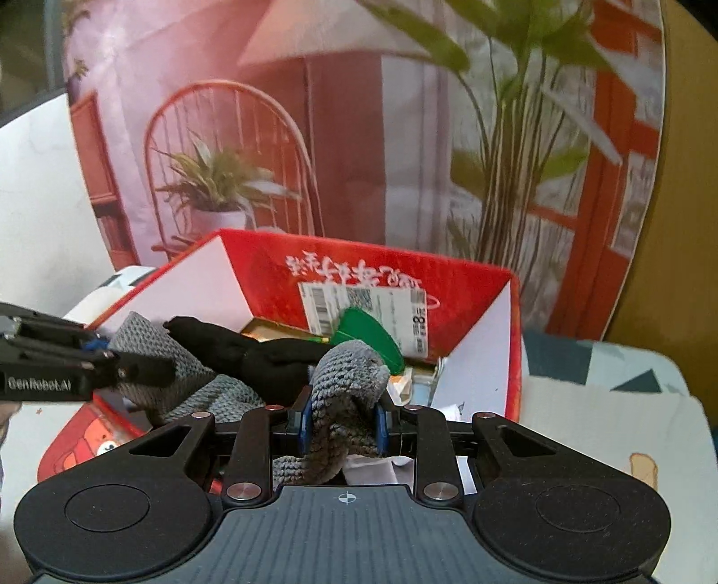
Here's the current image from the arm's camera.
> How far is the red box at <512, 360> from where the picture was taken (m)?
It's 0.18 metres away.
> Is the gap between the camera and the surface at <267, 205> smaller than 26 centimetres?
Nope
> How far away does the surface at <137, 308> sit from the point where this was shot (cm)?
Somewhere near 27 centimetres.
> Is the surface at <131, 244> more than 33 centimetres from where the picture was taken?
Yep
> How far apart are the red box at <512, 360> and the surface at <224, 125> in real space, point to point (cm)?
Approximately 55 centimetres.
